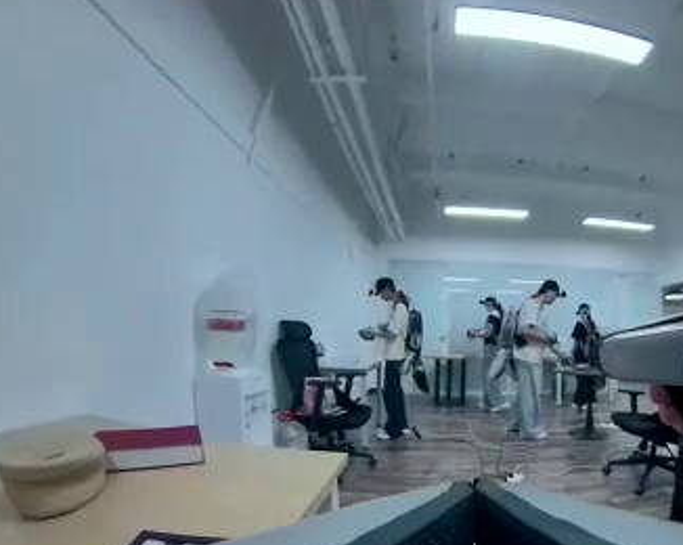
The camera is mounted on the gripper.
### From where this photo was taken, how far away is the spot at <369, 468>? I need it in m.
about 2.274 metres

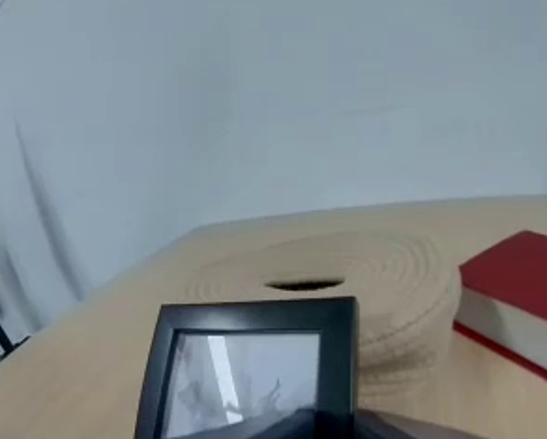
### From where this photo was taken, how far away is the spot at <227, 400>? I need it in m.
about 0.116 metres

